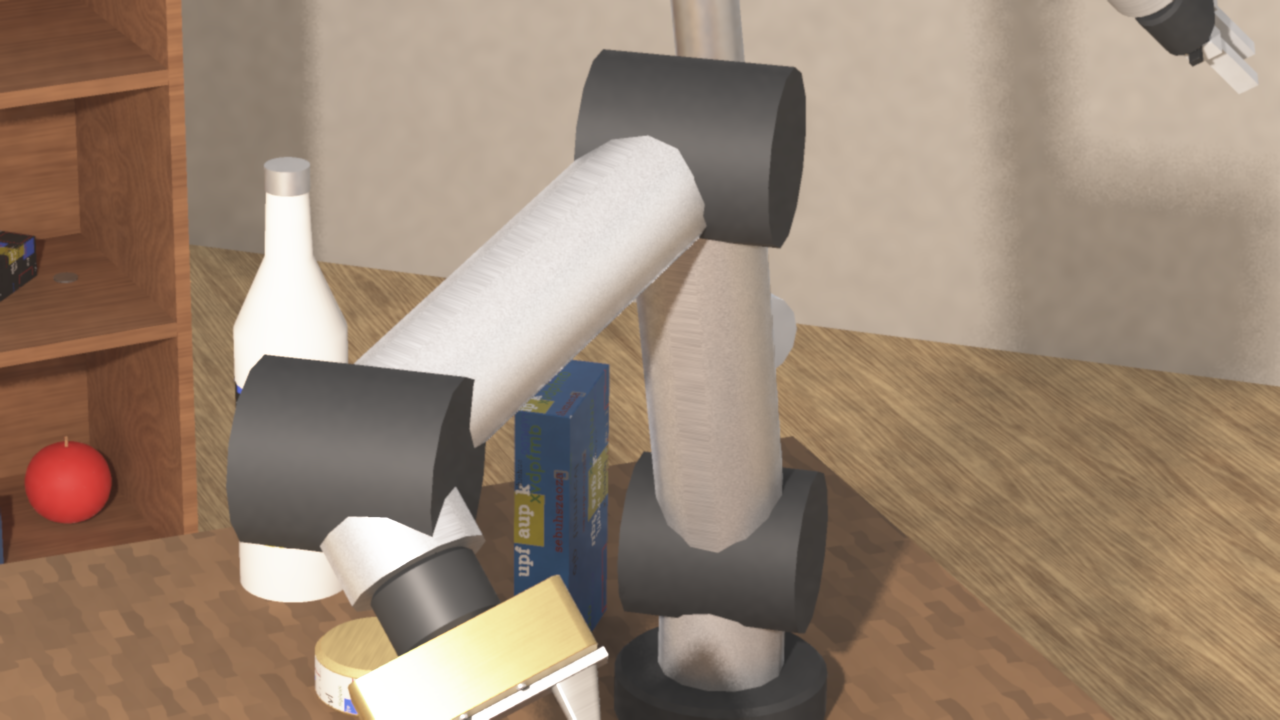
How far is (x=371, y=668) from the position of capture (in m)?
2.42

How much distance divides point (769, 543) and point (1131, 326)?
8.144ft

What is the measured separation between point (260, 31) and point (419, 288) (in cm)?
39.4

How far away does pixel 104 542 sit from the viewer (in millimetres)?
3663

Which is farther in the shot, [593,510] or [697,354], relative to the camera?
[593,510]

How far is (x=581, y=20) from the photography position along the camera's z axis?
190.29 inches

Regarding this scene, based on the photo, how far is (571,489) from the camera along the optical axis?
2.45 m

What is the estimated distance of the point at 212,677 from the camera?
97.64 inches

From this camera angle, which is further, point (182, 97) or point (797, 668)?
point (182, 97)

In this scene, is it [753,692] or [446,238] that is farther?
[446,238]

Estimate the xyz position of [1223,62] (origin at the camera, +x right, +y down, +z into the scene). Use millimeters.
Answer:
(433, -221, 2825)

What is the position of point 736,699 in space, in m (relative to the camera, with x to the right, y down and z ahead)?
(0.060, 0.213, 2.388)

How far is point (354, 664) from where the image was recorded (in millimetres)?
2424

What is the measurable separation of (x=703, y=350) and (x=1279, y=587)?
2099mm

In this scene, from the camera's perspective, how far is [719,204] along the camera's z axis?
2.14 m

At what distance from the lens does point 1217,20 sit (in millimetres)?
2834

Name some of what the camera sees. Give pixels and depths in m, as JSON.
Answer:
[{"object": "box", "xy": [564, 486], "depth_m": 2.446}]

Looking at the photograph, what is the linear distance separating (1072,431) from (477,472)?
8.536ft
